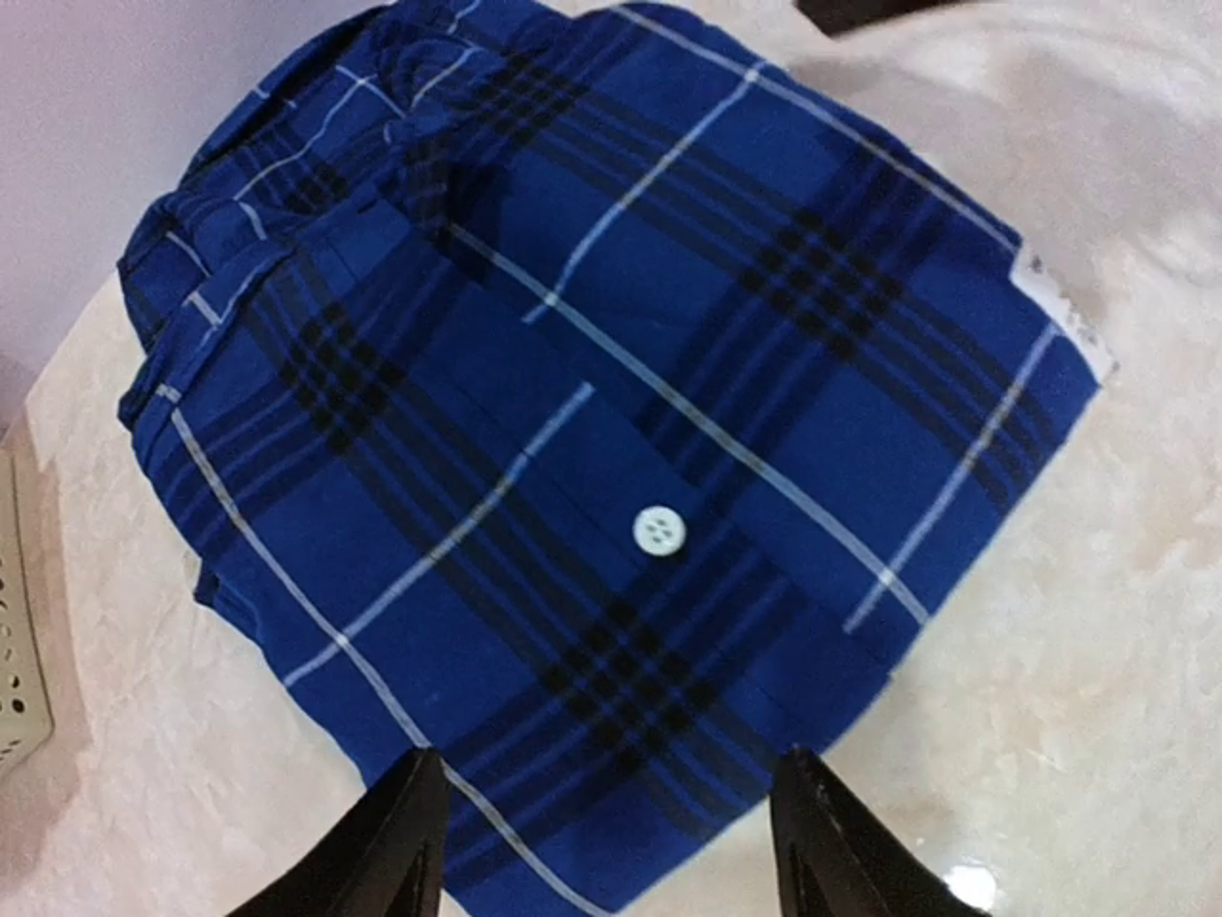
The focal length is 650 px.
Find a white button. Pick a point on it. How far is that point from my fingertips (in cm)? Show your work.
Where the fingertips would meet: pixel (608, 784), depth: about 9.3 cm
White button: pixel (659, 530), depth: about 16.5 cm
Forward = object depth - fingertip depth = 16.5 - 9.3 = 7.2 cm
Right of the fingertips: about 1.3 cm
Down from the fingertips: about -3.2 cm
Total distance = sqrt(forward^2 + right^2 + down^2) = sqrt(7.2^2 + 1.3^2 + (-3.2)^2) = 8.0 cm
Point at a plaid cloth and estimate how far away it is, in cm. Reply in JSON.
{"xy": [516, 276], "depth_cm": 19.8}
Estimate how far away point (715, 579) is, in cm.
16.1
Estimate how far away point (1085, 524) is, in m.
0.171
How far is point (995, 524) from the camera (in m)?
0.155
